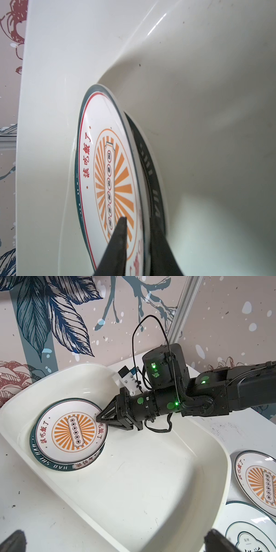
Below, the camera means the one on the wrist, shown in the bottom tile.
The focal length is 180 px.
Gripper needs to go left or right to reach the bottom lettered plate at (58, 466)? Left.
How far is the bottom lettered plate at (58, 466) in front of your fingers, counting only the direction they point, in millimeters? About 269 mm.
